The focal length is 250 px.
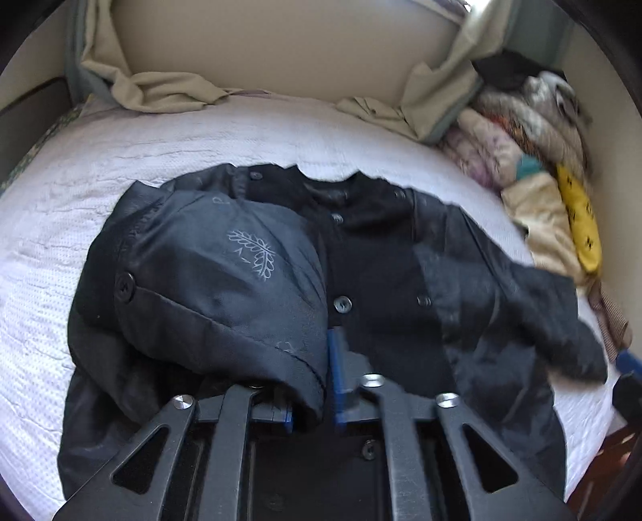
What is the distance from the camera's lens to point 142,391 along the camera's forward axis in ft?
0.340

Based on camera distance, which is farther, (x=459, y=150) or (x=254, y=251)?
(x=459, y=150)

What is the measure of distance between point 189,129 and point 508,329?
24.63 inches

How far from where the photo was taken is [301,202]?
26.9 cm

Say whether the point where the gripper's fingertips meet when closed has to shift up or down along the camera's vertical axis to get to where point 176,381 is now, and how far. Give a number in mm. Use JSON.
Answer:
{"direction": "down", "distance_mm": 30}

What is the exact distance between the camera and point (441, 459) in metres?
0.047

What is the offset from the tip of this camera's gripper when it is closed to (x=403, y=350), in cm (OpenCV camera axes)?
(7.5, 2.9, 5.7)

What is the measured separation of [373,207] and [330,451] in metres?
0.263

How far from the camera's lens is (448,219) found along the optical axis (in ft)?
0.927

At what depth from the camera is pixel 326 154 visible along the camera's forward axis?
0.418m

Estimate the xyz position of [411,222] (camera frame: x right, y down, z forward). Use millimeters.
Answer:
(123, -62, 286)

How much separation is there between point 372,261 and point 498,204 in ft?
1.648

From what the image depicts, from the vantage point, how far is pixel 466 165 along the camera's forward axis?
1.804 ft

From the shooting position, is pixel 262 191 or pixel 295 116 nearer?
pixel 262 191

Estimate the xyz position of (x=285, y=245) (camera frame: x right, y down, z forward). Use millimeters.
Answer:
(-13, -13, 118)

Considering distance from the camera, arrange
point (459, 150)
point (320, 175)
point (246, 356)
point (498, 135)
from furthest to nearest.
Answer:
point (459, 150)
point (498, 135)
point (320, 175)
point (246, 356)

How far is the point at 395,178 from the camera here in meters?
0.409

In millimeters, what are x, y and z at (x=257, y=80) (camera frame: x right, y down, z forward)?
(-181, -619, 606)

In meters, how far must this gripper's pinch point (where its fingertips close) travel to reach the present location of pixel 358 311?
0.085

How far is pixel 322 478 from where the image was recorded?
0.118 metres

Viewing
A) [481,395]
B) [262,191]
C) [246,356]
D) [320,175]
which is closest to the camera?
[246,356]

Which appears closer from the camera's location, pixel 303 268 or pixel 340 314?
pixel 303 268

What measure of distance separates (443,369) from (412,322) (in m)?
0.052

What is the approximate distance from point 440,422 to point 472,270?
245 millimetres

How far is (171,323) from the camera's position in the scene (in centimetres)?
8.7

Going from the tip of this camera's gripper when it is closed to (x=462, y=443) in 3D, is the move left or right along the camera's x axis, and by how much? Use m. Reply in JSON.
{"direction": "right", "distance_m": 0.040}

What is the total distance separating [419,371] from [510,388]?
111 mm
